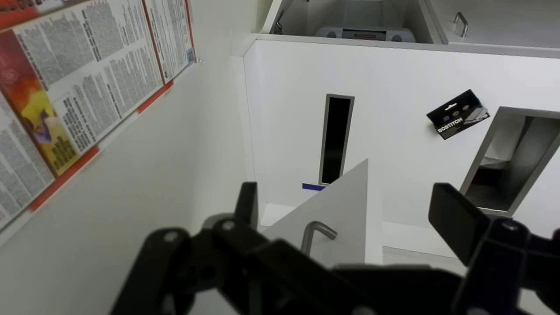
Let me check the distance from the spot at pixel x=416, y=107 to the door at x=345, y=205.
About 59.5 cm
Let me check the distance from the spot at pixel x=477, y=110 to the spot at pixel x=257, y=70.
About 53.3 cm
Let me check the distance from the spot at pixel x=144, y=24 to the spot at pixel x=225, y=163.
About 39.5 cm
Let me check the distance from the spot at pixel x=415, y=259 to the spot at pixel x=237, y=144.
About 64.5 cm
Would you say the door at x=345, y=205 or the spot at pixel x=416, y=107 is farther from the camera?
The spot at pixel x=416, y=107
